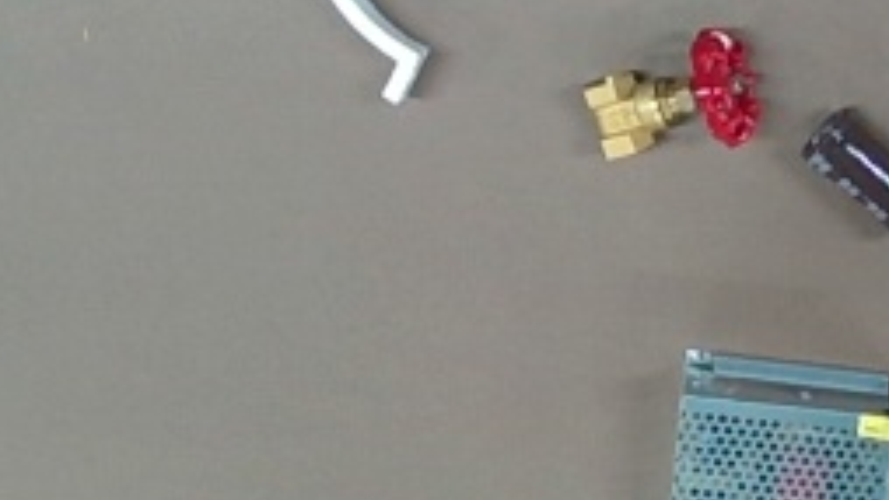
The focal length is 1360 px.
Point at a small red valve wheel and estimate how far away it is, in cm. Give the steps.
Pixel: (729, 99)
Edges: (712, 28), (735, 144)
Size in pixels = √((735 - 712)² + (144 - 28)²) = 118 px
Real size ≈ 5.1 cm
Depth = focal length · real size / size in pixels = 1360 · 5.1 / 118 = 58.8 cm
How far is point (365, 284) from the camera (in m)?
0.65
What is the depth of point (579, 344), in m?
0.65
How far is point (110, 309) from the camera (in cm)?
66.5
